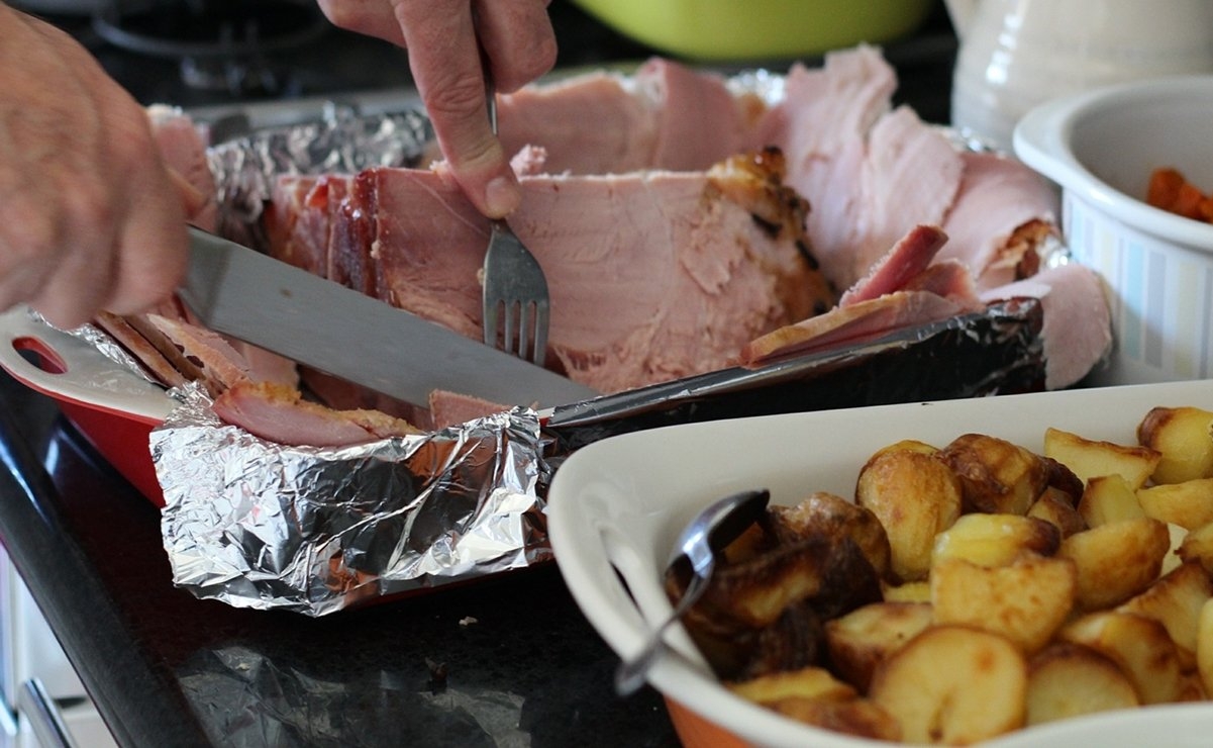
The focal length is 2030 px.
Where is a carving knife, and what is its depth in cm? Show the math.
Location: (354, 333)
Endpoints: (189, 275), (586, 398)
Span in pixels = √((586 - 189)² + (398 - 275)²) = 416 px
Actual span ≈ 15.1 cm
Distance from the camera = focal length × actual span / span in pixels = 2030 × 15.1 / 416 = 73.7 cm
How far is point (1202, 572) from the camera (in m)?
0.595
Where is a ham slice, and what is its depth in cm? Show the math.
Location: (602, 259)
Endpoints: (272, 249), (830, 288)
Span in pixels = √((830 - 272)² + (288 - 249)²) = 559 px
Actual span ≈ 23.7 cm
Distance from the camera = focal length × actual span / span in pixels = 2030 × 23.7 / 559 = 86.1 cm
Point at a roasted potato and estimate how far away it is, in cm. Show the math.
Location: (1006, 597)
Endpoints: (930, 592), (1074, 601)
Span in pixels = √((1074 - 930)² + (601 - 592)²) = 144 px
Actual span ≈ 4.0 cm
Distance from the camera = focal length × actual span / span in pixels = 2030 × 4.0 / 144 = 56.4 cm
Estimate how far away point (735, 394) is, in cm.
72.9
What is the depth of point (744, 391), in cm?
73.0
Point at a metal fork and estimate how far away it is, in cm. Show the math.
Location: (513, 282)
Endpoints: (487, 66), (523, 357)
Span in pixels = √((523 - 487)² + (357 - 66)²) = 293 px
Actual span ≈ 11.9 cm
Distance from the camera = focal length × actual span / span in pixels = 2030 × 11.9 / 293 = 82.4 cm
